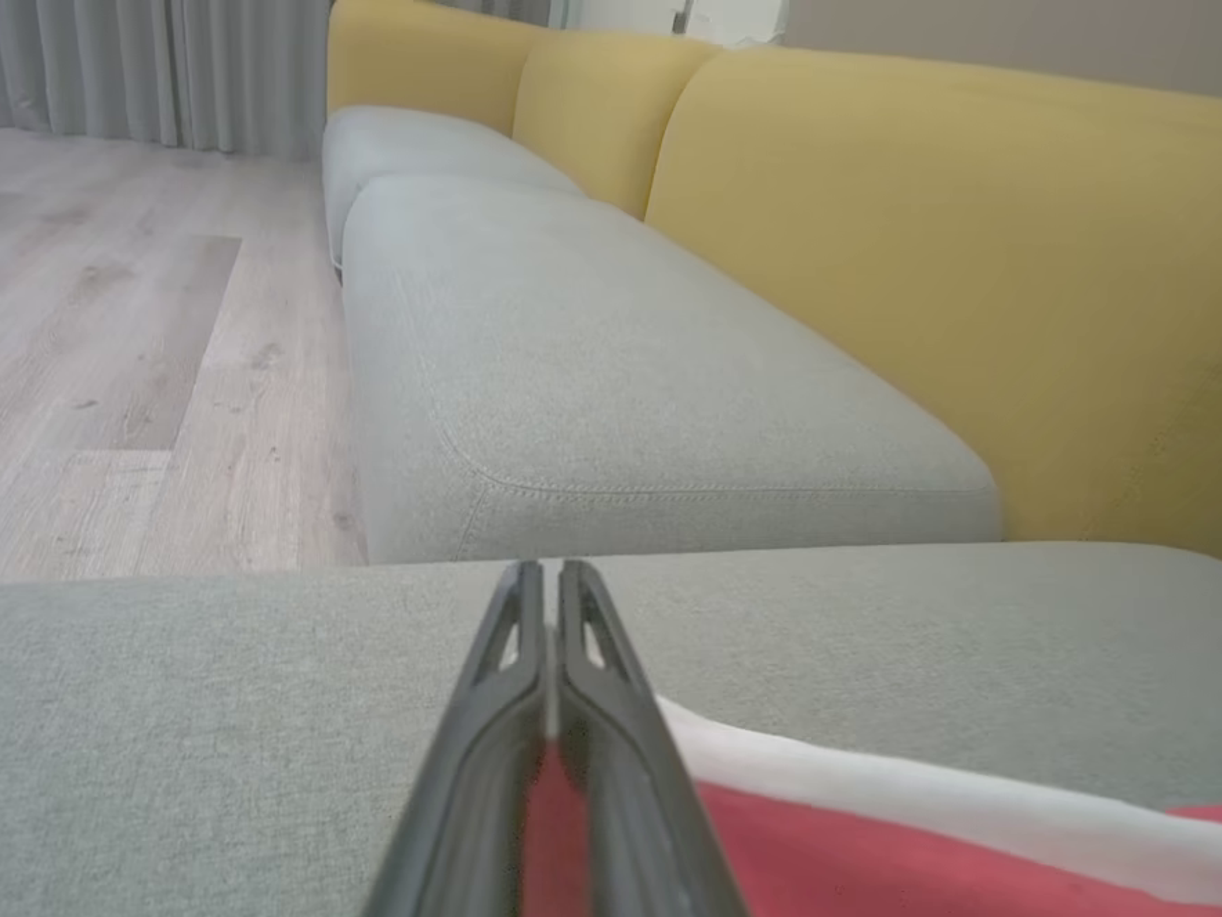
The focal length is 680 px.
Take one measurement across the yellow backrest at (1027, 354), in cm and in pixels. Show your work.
True size ≈ 45.0 cm
Endpoints: (1006, 514), (1065, 79)
Size in the image = √((1065 - 1006)² + (514 - 79)²) = 439 px
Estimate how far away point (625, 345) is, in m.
0.637
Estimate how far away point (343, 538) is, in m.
0.905
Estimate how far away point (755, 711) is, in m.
0.267
